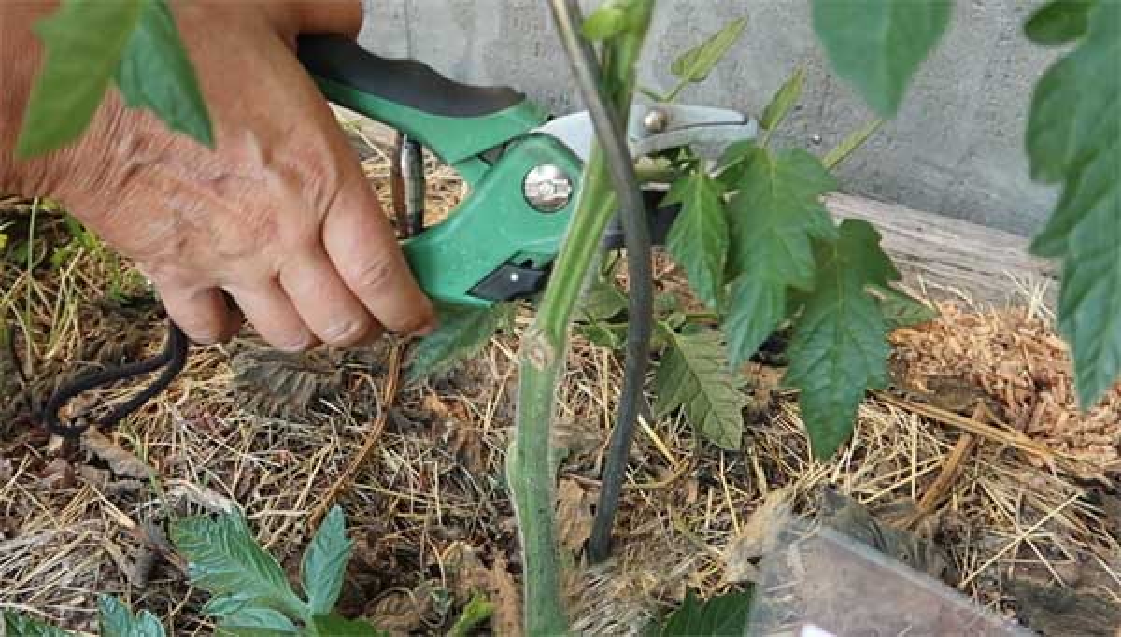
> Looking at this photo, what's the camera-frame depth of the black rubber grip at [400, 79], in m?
0.590
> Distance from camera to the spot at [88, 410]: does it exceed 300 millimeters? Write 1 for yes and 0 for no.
1
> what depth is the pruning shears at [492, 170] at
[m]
0.590
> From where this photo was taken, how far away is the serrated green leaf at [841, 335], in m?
0.525
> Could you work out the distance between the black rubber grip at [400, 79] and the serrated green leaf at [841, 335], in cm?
16.1
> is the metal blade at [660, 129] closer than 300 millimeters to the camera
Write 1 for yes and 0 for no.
0
